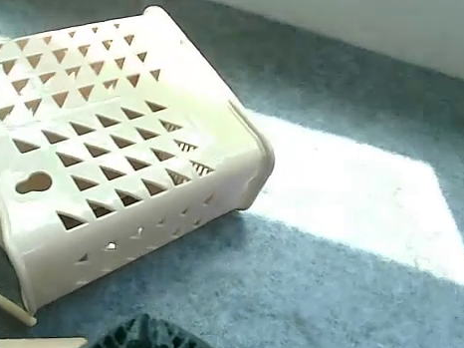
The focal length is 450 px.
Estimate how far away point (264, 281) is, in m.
0.293
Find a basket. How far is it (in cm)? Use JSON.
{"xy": [107, 142], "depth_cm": 25.4}
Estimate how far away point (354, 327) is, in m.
0.292
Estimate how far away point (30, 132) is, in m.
0.247
